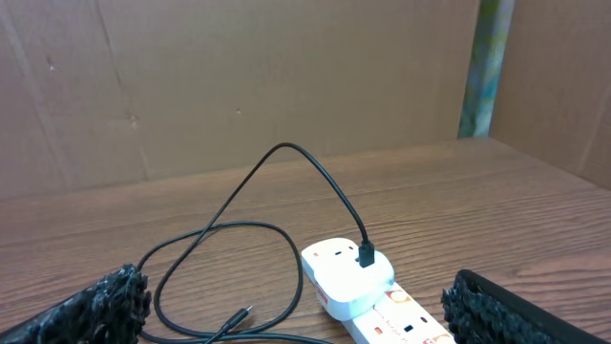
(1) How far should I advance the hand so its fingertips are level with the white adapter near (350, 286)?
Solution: ~5.0 inches
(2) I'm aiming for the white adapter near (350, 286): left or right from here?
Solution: Right
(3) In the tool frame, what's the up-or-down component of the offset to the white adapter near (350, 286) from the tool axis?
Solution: 5.0 inches down
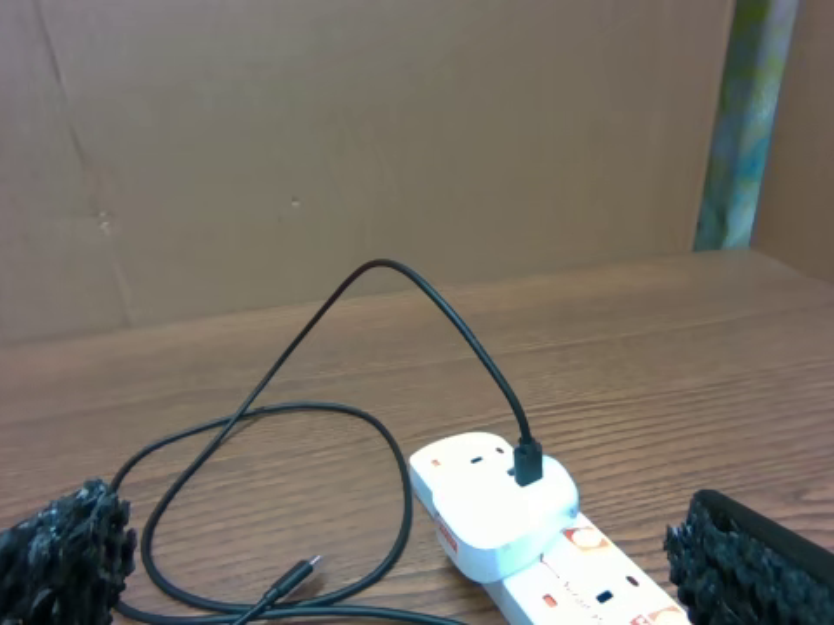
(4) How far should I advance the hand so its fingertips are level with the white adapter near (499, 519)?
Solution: ~5.0 inches
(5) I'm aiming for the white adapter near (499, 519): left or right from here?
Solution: Right
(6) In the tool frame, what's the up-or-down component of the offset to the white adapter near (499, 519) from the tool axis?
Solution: 5.0 inches down
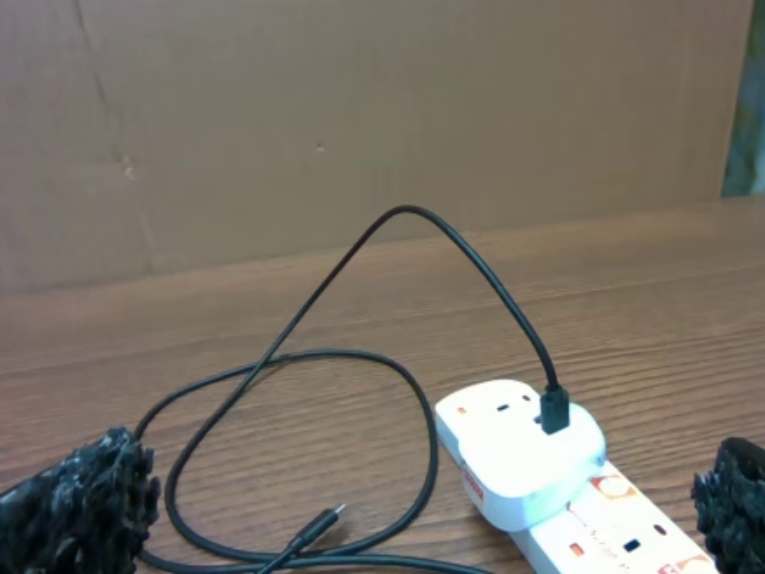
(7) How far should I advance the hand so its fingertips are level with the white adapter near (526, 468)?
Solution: ~5.0 inches
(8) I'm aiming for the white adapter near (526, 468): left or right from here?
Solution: Right
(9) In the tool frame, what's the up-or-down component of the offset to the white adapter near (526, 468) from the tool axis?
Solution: 5.0 inches down
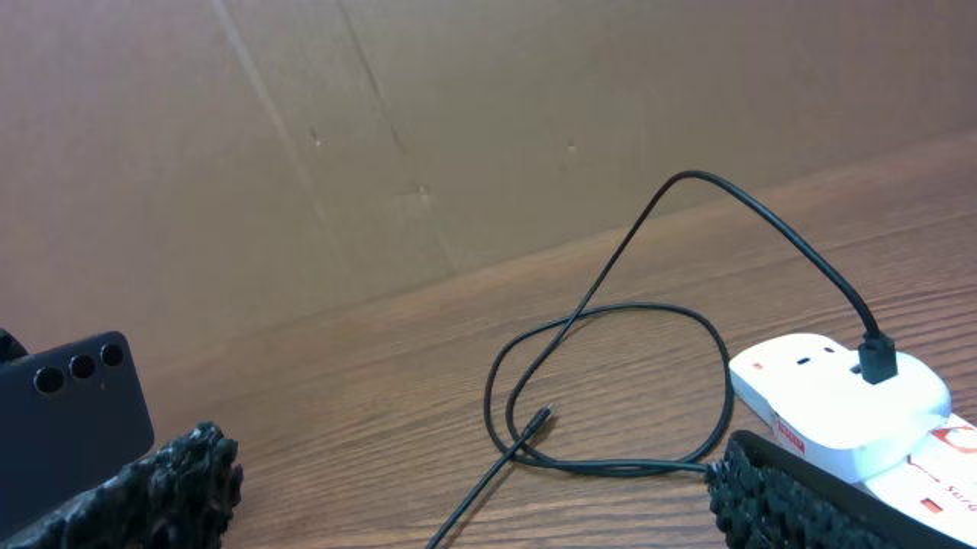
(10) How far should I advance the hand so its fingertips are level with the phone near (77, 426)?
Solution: ~4.9 inches
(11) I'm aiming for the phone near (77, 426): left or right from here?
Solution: Left
